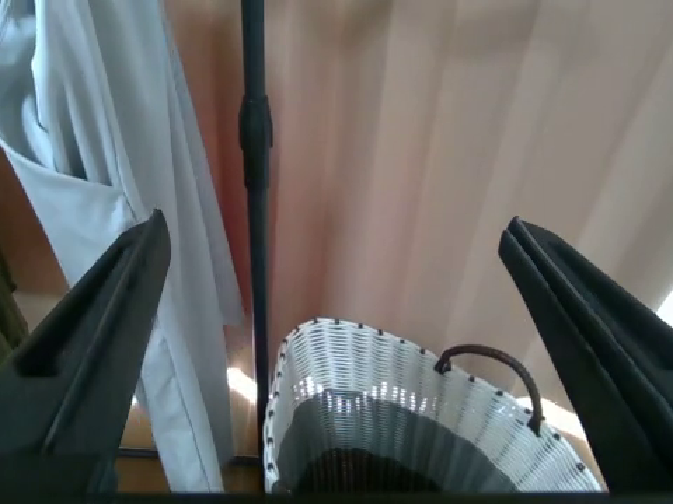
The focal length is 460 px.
[request] Where along the depth axis is the spot at pixel (467, 163), counting from the camera? Answer in a sentence.
[reply] Its depth is about 74.3 cm.
[request] How far is the spot at pixel (398, 73) from me, looking through this camera? Tell me briefly.
[reply] About 62.4 cm from the camera.
[request] Report the depth value at the spot at pixel (457, 154). Tell me briefly.
[reply] Maybe 72.9 cm.
[request] How far does the camera sit from the spot at pixel (668, 35)? Tell me briefly.
[reply] Looks like 64.6 cm.
[request] Compute the depth of the spot at pixel (491, 170) in camera coordinates. Answer in a sentence.
[reply] The spot at pixel (491, 170) sits about 76.3 cm away.
